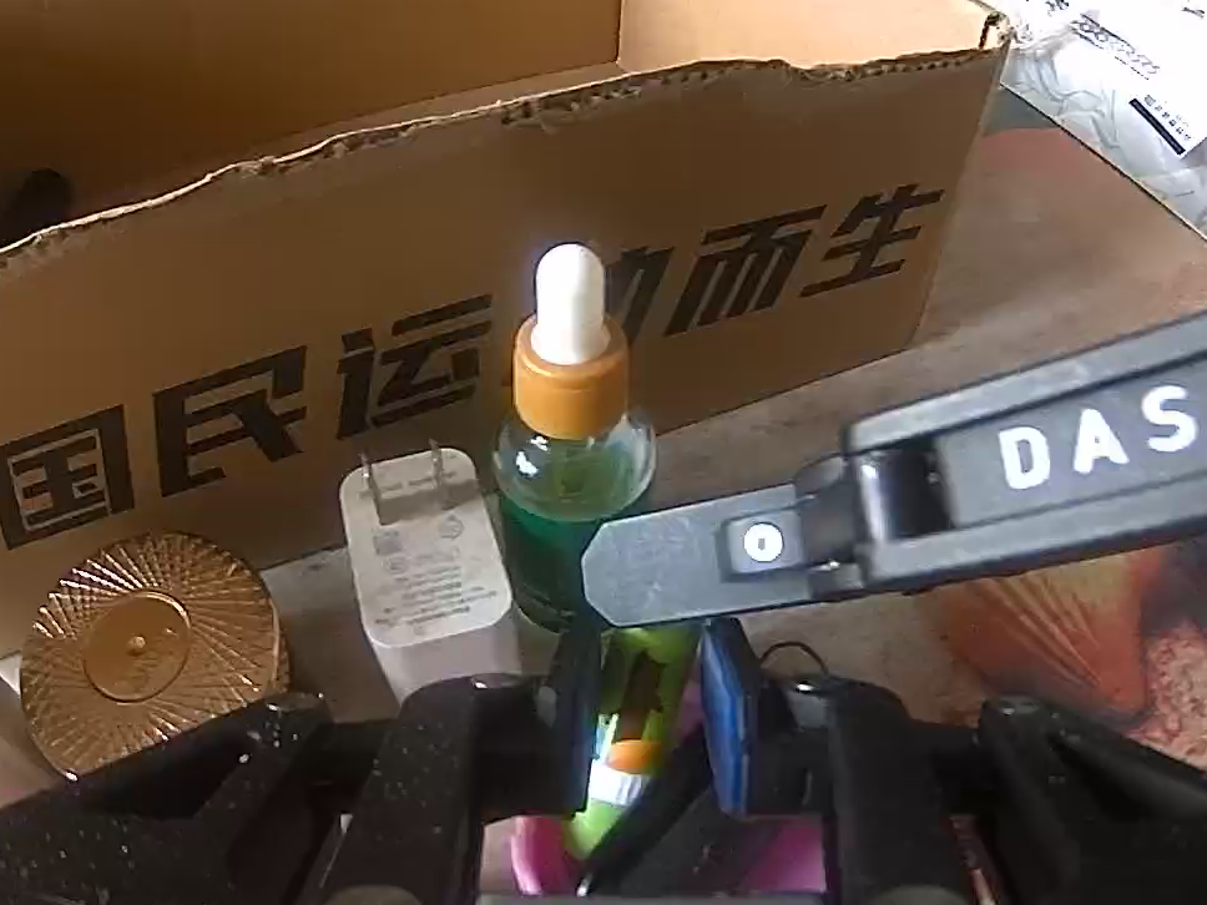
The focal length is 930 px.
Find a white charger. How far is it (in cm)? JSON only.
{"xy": [430, 557], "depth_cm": 17.3}
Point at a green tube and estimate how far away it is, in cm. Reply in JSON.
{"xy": [642, 694], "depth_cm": 15.6}
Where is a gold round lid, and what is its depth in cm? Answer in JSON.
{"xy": [150, 651], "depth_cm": 15.8}
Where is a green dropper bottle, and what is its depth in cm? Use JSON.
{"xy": [574, 445], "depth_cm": 17.5}
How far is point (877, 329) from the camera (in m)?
0.270
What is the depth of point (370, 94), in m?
0.366
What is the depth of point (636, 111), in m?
0.171
